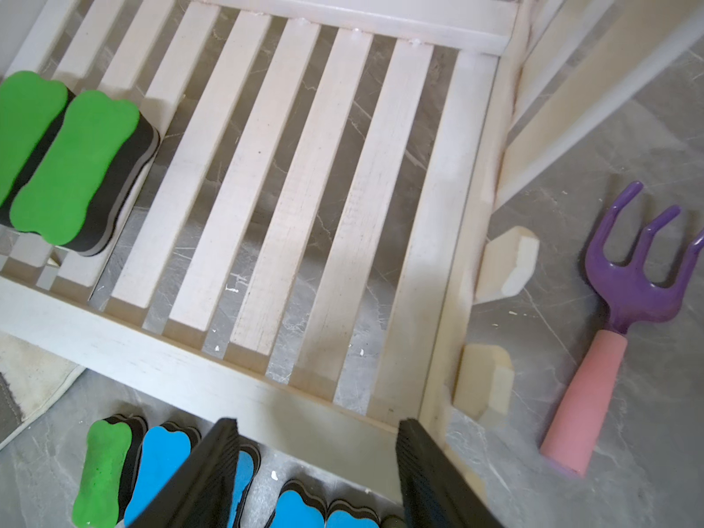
Check the distance from my fingertips to the purple garden fork at 631,292. Answer in centimetres. Roughly is fine. Just the number.

29

